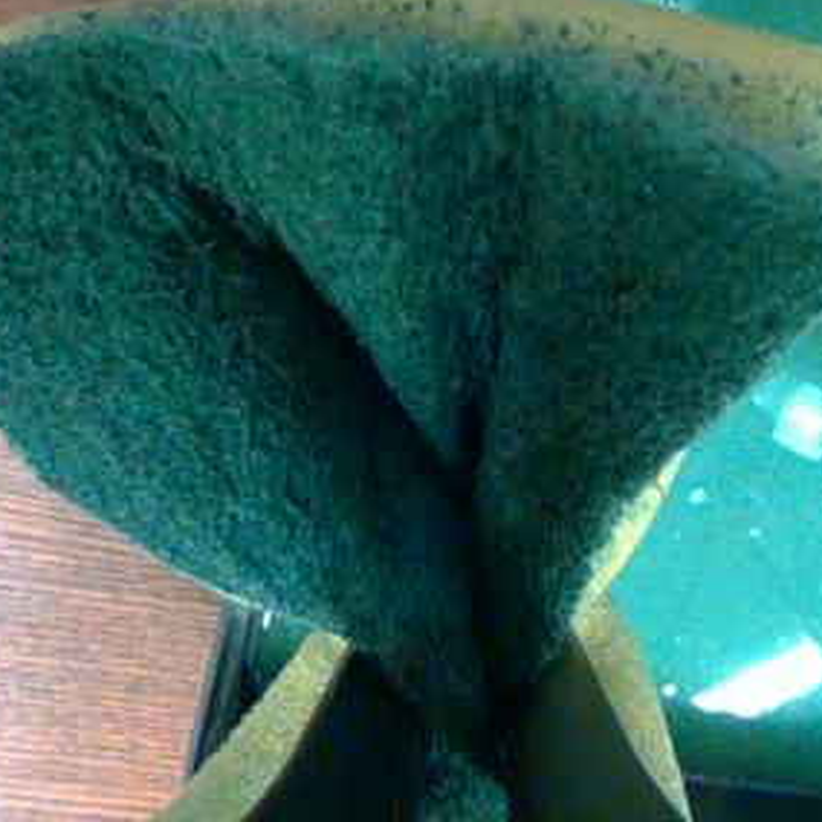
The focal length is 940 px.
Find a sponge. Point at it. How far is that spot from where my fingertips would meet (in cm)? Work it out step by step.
Where the fingertips would meet: at (464, 635), depth: about 9.5 cm
Sponge: at (386, 331), depth: about 7.1 cm
Ahead = object depth - fingertip depth = 7.1 - 9.5 = -2.4 cm
Right of the fingertips: about -0.6 cm
Down from the fingertips: about -3.2 cm
Total distance = sqrt(ahead^2 + right^2 + down^2) = sqrt((-2.4)^2 + (-0.6)^2 + (-3.2)^2) = 4.0 cm
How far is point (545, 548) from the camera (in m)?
0.07
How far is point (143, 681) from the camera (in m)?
0.21
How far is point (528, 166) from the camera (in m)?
0.07
